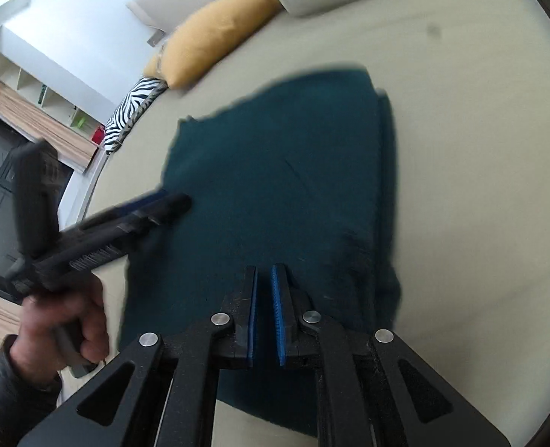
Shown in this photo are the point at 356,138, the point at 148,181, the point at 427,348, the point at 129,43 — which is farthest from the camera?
the point at 129,43

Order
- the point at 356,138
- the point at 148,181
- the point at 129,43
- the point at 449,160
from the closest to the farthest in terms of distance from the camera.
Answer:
the point at 449,160, the point at 356,138, the point at 148,181, the point at 129,43

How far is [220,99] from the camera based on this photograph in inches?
10.31

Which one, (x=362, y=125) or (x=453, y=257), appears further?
(x=362, y=125)

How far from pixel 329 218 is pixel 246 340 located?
0.075m

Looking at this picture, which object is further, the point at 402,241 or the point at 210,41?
the point at 210,41

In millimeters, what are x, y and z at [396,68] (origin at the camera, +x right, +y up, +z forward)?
(93, 113, 128)

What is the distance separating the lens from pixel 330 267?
0.361ft

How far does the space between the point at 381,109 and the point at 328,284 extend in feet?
0.379

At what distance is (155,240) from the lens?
0.199 metres

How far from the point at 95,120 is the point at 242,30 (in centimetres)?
205.1

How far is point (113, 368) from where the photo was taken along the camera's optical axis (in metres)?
0.047

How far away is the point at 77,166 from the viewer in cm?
161.6

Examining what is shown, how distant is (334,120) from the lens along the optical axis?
14.6 centimetres

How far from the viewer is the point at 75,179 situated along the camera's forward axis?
1667 mm

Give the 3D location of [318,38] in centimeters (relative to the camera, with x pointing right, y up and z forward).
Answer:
(5.3, 20.8, 20.1)

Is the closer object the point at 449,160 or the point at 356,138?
the point at 449,160

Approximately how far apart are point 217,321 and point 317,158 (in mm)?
110

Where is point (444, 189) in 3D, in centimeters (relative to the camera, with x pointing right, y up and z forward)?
(8.4, 1.5, 9.2)

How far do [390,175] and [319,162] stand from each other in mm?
45

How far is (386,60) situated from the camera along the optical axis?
0.136m

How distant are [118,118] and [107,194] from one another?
34.8 centimetres

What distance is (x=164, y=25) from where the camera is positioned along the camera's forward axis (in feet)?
3.221
